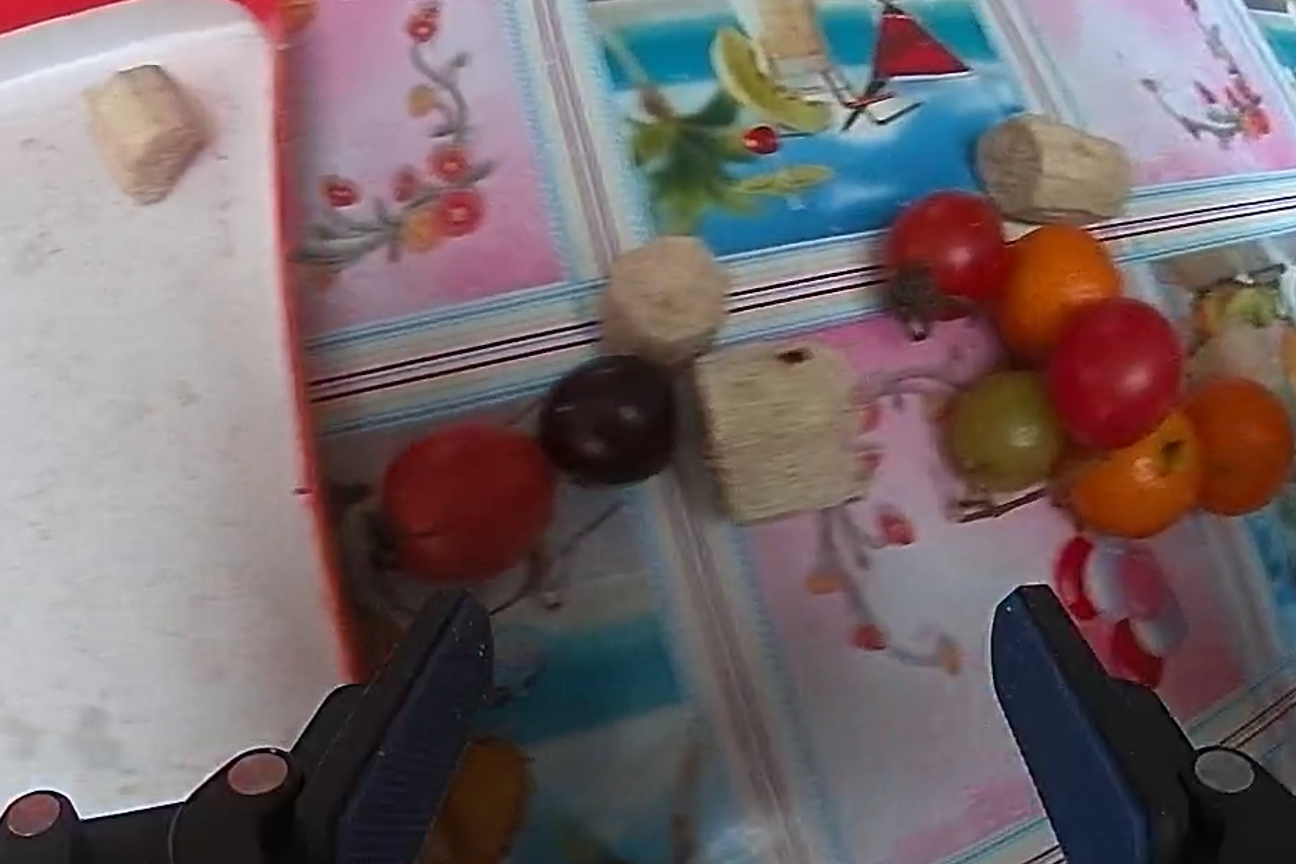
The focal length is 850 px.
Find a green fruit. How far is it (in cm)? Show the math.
Pixel: (1003, 427)
Opposite edges: (979, 378), (1021, 492)
Size in pixels = √((1021 - 979)² + (492 - 378)²) = 121 px
Physical size ≈ 2.8 cm
Depth = focal length × physical size / size in pixels = 850 × 2.8 / 121 = 19.7 cm
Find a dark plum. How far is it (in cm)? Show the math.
Pixel: (609, 420)
Opposite edges: (536, 421), (680, 421)
Size in pixels = 680 - 536 = 144 px
Physical size ≈ 2.7 cm
Depth = focal length × physical size / size in pixels = 850 × 2.7 / 144 = 15.9 cm
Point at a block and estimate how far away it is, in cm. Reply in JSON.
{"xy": [144, 135], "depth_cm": 14.5}
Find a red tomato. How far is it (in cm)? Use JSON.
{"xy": [467, 501], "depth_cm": 14.2}
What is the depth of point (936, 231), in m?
0.187
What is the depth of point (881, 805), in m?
0.167
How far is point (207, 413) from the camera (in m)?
0.154
